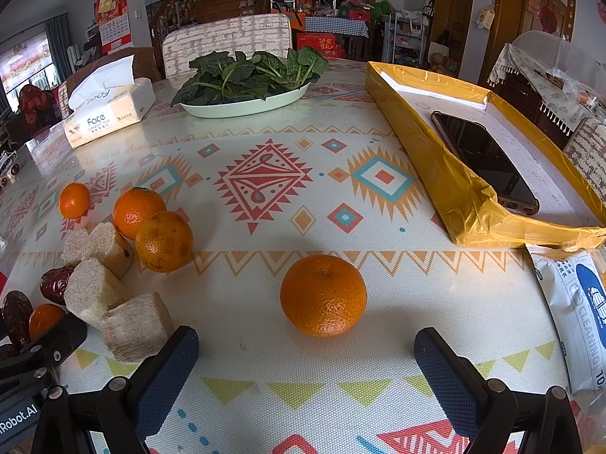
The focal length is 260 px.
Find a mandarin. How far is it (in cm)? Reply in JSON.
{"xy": [323, 294], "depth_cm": 9.6}
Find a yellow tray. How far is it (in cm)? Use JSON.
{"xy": [462, 191], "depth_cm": 12.9}
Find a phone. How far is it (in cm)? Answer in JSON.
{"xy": [483, 161], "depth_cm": 18.8}
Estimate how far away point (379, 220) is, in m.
0.158
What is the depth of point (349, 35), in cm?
185.5
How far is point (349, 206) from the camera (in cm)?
16.6
